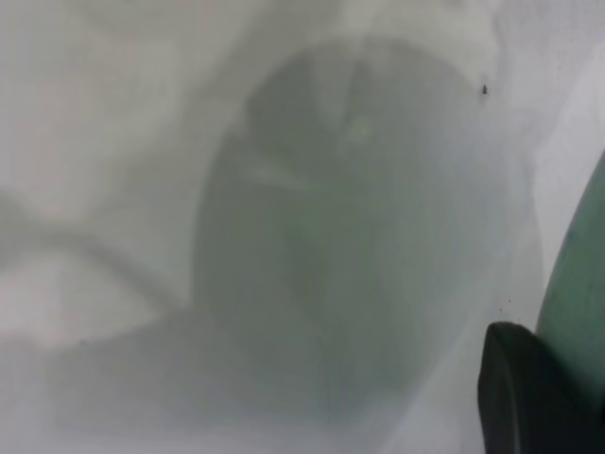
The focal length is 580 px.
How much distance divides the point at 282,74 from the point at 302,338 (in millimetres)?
93

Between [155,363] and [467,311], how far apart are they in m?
0.152

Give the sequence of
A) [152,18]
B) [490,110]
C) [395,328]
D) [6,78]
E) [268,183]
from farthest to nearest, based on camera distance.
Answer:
[490,110] → [395,328] → [268,183] → [152,18] → [6,78]

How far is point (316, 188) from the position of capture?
0.689 feet

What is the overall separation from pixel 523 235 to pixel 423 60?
0.354ft

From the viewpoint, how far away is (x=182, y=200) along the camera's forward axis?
0.577 feet

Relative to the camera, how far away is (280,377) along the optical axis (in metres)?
0.199

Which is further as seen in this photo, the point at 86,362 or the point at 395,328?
the point at 395,328

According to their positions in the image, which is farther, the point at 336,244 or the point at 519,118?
the point at 519,118

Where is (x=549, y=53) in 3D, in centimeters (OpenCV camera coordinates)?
(13.0, -9.8, 31.6)

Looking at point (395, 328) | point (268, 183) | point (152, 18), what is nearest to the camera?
point (152, 18)

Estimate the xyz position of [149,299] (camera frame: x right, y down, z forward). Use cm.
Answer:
(-4.6, 1.9, 16.9)

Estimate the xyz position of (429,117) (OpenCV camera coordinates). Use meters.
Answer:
(0.052, -0.051, 0.252)

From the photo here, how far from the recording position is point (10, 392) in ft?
0.475

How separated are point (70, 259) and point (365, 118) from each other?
123mm

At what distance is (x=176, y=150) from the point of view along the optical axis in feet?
0.573

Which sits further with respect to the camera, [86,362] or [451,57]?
[451,57]

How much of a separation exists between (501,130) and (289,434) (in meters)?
0.179

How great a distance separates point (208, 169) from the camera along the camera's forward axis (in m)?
0.182

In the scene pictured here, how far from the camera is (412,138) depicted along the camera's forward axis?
0.244 metres

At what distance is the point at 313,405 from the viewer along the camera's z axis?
20.8 cm

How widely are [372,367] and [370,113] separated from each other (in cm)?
10.0

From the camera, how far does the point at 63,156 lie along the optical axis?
0.505 ft
